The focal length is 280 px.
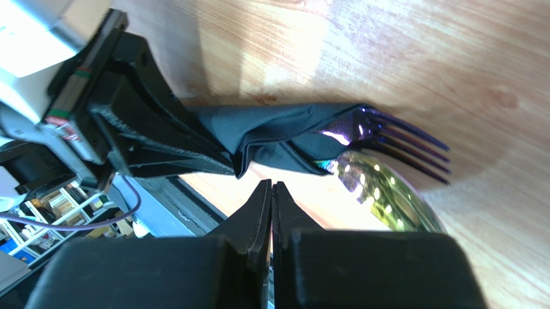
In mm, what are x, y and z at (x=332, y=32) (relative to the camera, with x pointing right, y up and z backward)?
(26, 51, -115)

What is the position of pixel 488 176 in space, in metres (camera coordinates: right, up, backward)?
(0.086, -0.009, -0.109)

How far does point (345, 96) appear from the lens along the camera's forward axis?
0.13 metres

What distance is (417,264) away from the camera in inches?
1.24

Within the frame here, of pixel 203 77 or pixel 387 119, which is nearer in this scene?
pixel 387 119

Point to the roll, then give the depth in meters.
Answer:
(277, 128), 0.158 meters

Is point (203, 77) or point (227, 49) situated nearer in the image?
point (227, 49)

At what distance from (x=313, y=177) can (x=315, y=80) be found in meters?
0.07

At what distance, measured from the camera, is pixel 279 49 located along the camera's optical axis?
138 millimetres

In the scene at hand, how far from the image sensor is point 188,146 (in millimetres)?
186

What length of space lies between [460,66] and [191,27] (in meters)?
0.15

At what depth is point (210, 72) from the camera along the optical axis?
18.6 cm

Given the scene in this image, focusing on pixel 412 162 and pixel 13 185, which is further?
pixel 13 185

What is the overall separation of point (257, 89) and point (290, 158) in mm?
46

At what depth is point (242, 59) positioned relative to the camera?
6.26 inches

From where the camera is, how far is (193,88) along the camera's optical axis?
0.695ft

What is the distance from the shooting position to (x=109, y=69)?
140 millimetres

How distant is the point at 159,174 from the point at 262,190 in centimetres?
11.8
